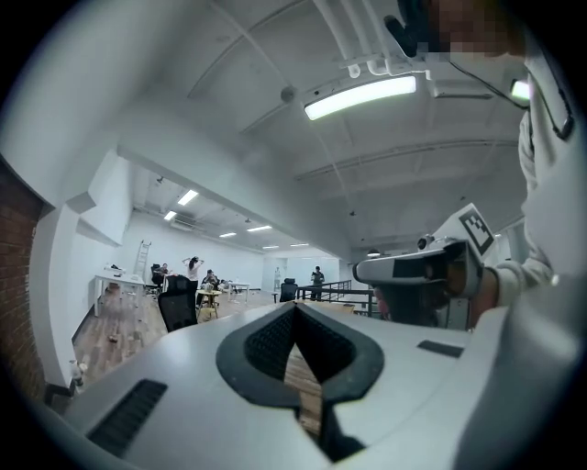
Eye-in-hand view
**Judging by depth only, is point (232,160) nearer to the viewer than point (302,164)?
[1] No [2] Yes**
[2] Yes

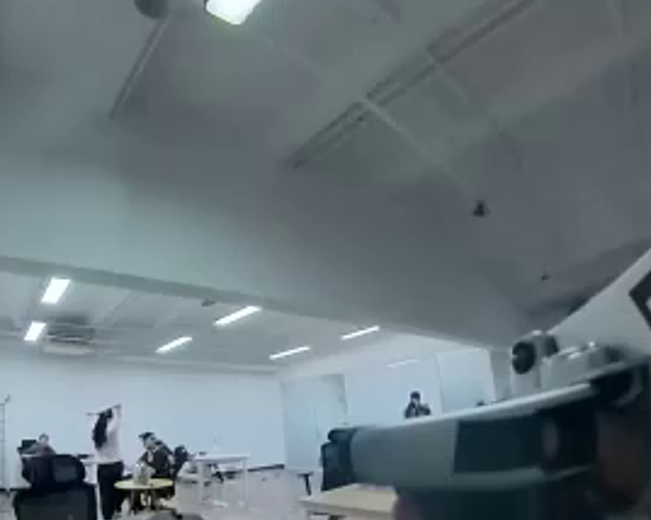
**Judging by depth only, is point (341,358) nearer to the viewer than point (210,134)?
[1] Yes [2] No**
[2] No

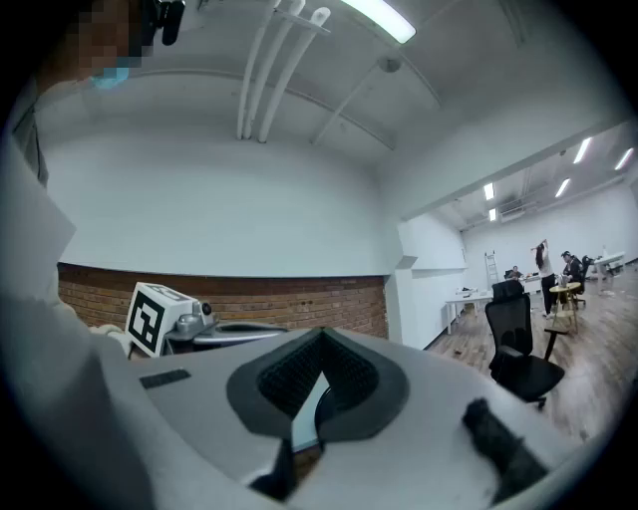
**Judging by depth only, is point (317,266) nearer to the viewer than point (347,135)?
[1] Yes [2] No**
[1] Yes

